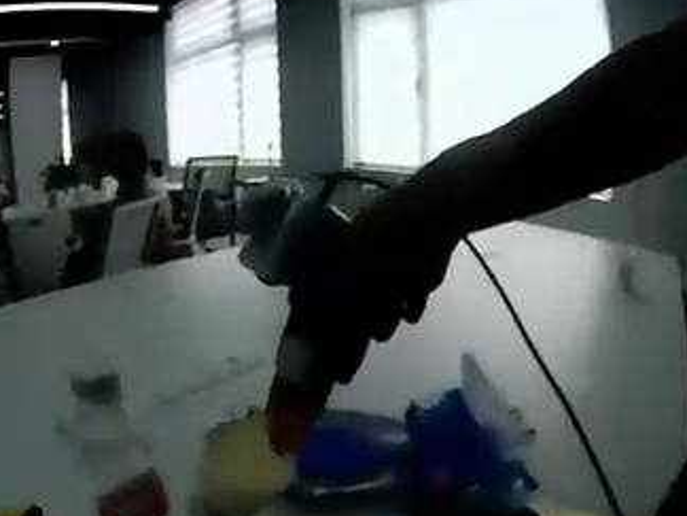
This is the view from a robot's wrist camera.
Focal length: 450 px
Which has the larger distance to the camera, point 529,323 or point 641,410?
point 529,323
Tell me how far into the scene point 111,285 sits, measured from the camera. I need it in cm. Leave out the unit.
90.7
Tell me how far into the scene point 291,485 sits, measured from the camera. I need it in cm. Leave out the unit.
36.5
